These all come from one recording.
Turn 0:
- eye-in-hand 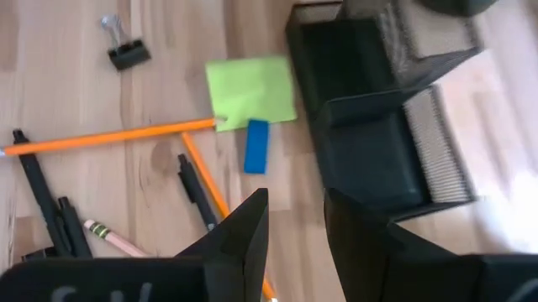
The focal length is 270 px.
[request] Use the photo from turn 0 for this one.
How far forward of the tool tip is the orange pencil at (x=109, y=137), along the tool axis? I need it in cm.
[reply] 11.8 cm.
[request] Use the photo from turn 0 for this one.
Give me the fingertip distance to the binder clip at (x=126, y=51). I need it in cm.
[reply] 22.7 cm.
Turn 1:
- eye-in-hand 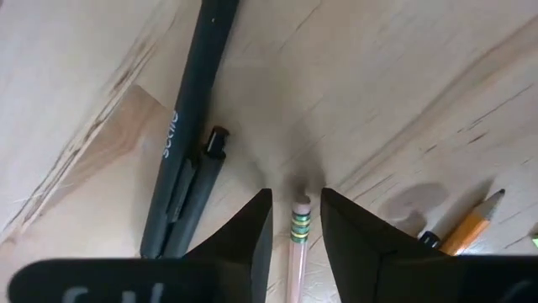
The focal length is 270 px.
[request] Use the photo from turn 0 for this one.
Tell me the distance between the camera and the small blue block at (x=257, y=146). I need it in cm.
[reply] 24.5 cm.
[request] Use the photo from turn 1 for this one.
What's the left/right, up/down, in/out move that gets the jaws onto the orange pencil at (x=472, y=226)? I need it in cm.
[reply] Right: 7.1 cm; down: 1.2 cm; back: 0.2 cm.
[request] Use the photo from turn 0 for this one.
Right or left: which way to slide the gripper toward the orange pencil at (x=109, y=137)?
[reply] Left.
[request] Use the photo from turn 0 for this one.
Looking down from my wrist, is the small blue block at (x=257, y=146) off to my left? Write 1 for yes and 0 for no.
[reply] 1
